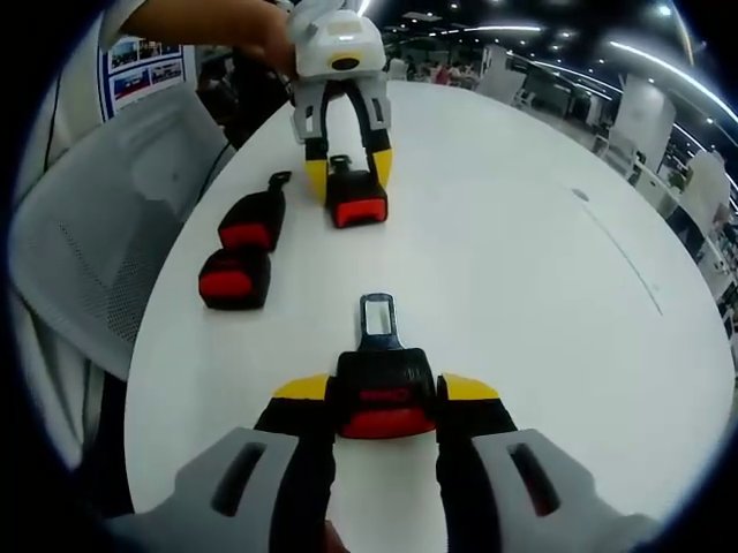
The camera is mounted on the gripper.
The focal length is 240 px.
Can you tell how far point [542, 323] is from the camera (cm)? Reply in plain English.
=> The camera is separated from point [542, 323] by 16.5 centimeters.
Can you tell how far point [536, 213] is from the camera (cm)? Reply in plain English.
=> The camera is separated from point [536, 213] by 27.1 centimeters.
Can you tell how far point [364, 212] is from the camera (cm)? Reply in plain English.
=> The camera is separated from point [364, 212] by 21.2 centimeters.
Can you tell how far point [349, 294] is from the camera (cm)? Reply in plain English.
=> The camera is separated from point [349, 294] by 17.9 centimeters.
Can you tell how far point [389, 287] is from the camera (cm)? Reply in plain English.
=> The camera is separated from point [389, 287] by 18.4 centimeters.
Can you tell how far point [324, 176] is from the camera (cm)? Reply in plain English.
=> The camera is separated from point [324, 176] by 21.8 centimeters.
